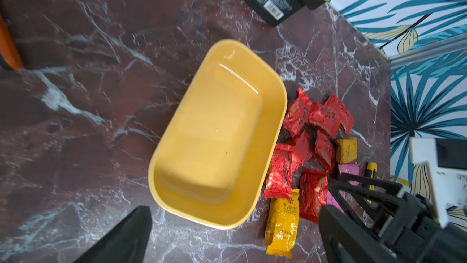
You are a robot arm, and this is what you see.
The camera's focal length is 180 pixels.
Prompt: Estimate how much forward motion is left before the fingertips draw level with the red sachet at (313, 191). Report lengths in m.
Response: About 0.198 m, forward only.

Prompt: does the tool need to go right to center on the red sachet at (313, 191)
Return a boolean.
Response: true

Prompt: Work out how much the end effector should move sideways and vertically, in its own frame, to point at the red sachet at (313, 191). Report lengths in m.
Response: The gripper should go 0.165 m right and 0.217 m down.

